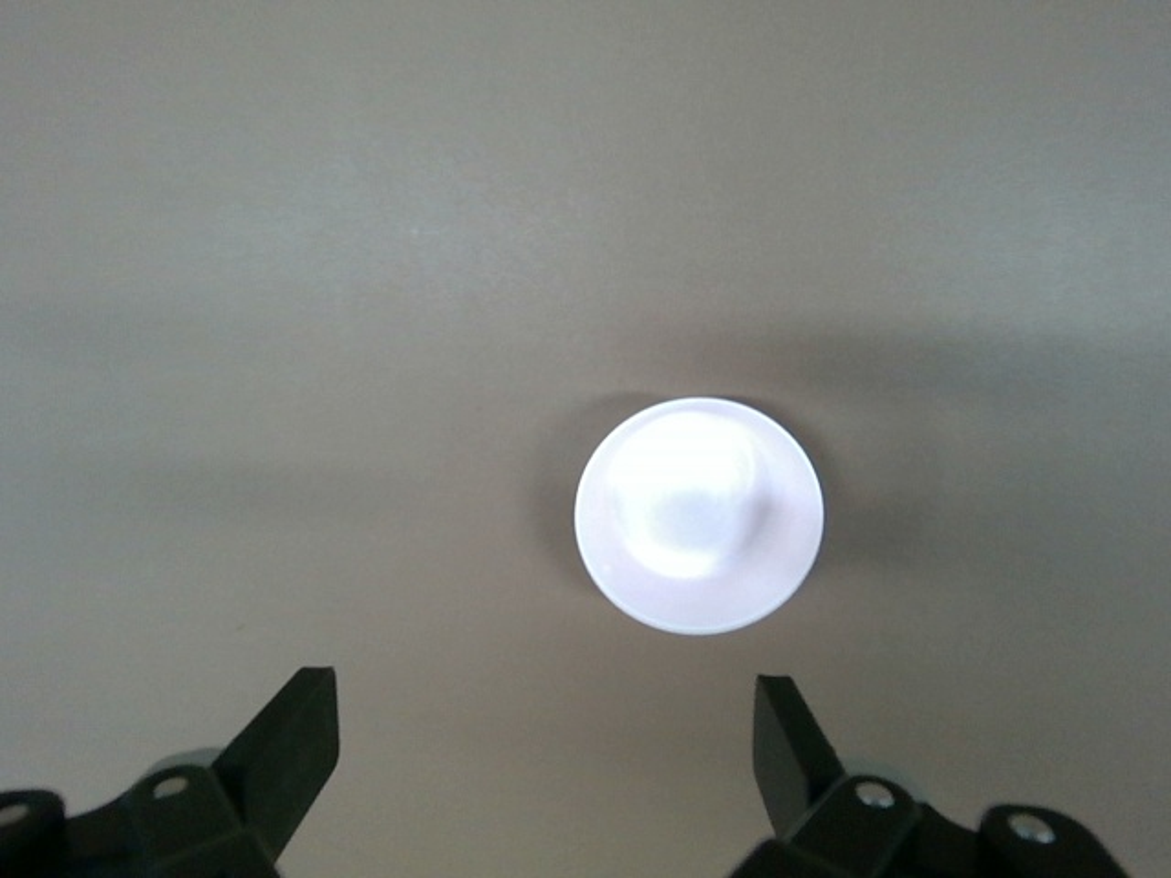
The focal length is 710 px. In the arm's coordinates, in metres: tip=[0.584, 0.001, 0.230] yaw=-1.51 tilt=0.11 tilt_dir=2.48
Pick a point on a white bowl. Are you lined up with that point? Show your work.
White bowl: pixel (698, 513)
Going straight down, the gripper lands at: (600, 500)
Gap right in the image: about 0.050 m
Gap up in the image: about -0.011 m
Image right, in the arm's axes = (cos(yaw), sin(yaw)) = (cos(-1.51), sin(-1.51)) = (0.061, -0.998)
Image up, in the arm's axes = (-sin(yaw), cos(yaw)) = (0.998, 0.061)
Move = gap right * image right + gap up * image up = 0.050 * (0.061, -0.998) + (-0.011) * (0.998, 0.061) = (-0.008, -0.051) m
Goal = tip + move = (0.584, 0.001) + (-0.008, -0.051) = (0.576, -0.050) m
Distance to move = sqrt((-0.008)^2 + (-0.051)^2) = 0.052 m
Lined up (within 0.02 m)? 0.052 >= 0.02, so no
